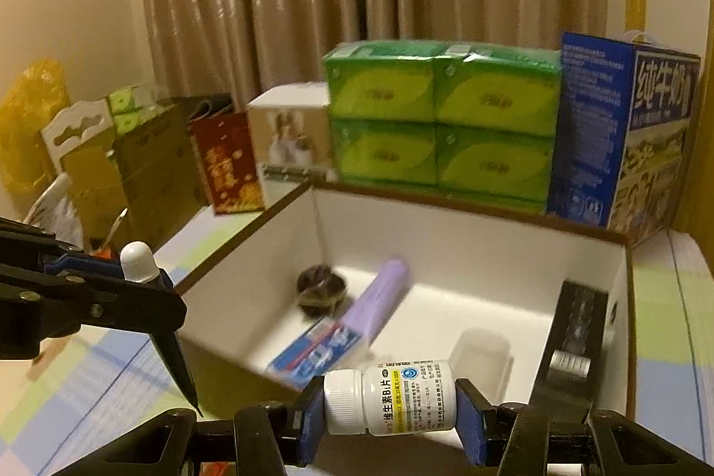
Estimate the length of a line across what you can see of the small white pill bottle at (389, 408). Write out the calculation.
Real size ≈ 2.3 cm
Opposite edges: (386, 363), (392, 434)
Apparent size = √((392 − 386)² + (434 − 363)²) = 71 px
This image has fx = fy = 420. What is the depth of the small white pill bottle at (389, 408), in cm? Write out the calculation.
Depth = focal length × real size ÷ apparent size = 420 × 2.3 ÷ 71 = 13.6 cm
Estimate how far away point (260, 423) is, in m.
0.087
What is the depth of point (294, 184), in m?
0.557
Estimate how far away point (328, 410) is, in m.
0.126
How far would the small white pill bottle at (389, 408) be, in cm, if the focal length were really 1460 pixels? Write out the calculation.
Depth = focal length × real size ÷ apparent size = 1460 × 2.3 ÷ 71 = 47.3 cm
